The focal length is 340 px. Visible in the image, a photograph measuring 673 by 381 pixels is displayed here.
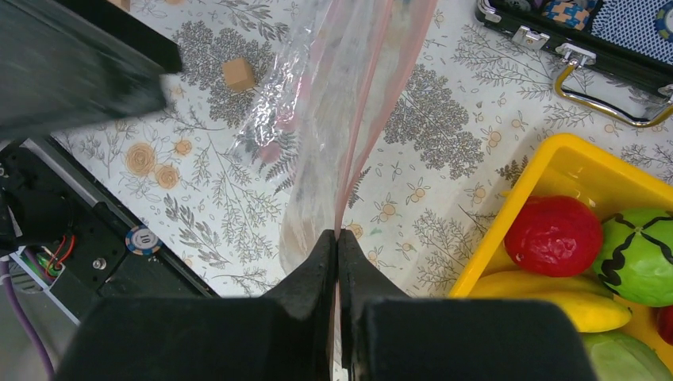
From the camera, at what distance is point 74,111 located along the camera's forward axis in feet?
0.26

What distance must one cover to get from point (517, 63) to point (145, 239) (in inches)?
17.94

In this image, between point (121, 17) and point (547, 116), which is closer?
point (121, 17)

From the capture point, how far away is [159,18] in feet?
1.34

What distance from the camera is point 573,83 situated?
0.34 m

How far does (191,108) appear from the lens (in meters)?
0.40

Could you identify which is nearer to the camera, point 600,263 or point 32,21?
point 32,21

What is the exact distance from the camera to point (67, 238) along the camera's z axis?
40.1 cm

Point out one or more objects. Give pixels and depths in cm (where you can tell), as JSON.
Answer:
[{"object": "small tan block", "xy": [239, 74], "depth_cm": 36.5}, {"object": "poker chip", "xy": [143, 239], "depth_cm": 40.1}, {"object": "banana", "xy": [571, 305]}]

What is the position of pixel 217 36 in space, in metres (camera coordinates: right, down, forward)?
(-0.143, -0.184, 0.397)

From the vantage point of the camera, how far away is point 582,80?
0.34 m

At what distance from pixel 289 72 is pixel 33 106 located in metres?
0.33

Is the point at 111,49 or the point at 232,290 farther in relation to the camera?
the point at 232,290

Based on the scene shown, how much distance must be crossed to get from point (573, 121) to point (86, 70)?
39.8cm

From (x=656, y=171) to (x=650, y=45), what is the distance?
0.12m

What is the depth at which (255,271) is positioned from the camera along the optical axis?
1.251ft

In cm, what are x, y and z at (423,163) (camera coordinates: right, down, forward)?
(8.8, -3.2, 36.1)

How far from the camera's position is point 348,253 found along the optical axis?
0.11 m
